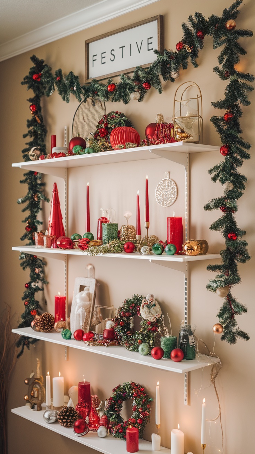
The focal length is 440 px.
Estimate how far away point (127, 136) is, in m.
2.133
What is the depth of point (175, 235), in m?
1.994
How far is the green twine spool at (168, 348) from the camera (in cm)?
197.6
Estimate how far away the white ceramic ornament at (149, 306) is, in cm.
208.4
